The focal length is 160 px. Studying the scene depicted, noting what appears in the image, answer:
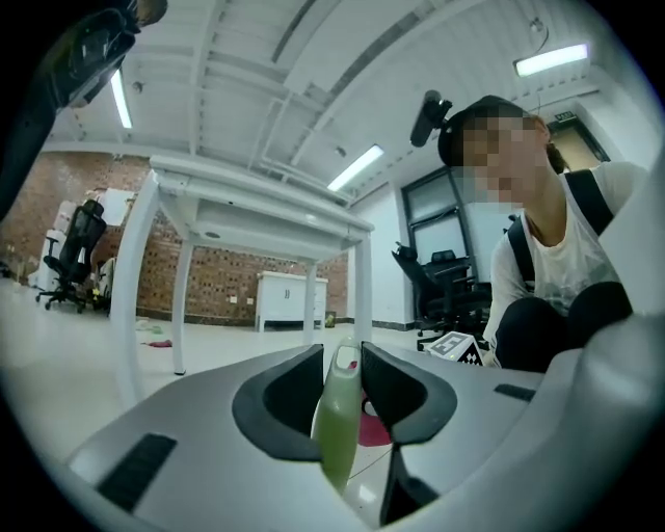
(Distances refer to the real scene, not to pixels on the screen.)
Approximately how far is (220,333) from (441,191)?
12.644 feet

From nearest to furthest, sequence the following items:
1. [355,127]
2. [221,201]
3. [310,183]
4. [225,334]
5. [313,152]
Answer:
[221,201]
[225,334]
[355,127]
[313,152]
[310,183]

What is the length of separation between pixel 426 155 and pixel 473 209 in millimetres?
1160

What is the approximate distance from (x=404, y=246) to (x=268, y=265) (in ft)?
6.777

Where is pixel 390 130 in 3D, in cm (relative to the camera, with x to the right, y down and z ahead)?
(80.0, -212.2, 192.6)

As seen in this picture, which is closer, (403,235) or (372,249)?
(403,235)

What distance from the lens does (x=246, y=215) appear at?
42.4 centimetres

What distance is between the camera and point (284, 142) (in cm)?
215.3

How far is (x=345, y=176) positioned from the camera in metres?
2.446

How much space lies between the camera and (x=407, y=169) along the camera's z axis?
2422mm

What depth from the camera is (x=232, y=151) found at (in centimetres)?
213.0

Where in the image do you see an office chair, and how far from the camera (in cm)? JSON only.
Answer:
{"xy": [447, 291], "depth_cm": 93.6}

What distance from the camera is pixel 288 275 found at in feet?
7.014

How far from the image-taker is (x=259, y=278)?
2287mm

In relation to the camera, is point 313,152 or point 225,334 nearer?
point 225,334

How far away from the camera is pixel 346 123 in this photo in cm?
186.0

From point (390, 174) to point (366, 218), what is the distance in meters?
1.018

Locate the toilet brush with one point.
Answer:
[338,415]

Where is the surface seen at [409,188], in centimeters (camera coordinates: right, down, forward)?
(141.4, -155.0, 278.0)
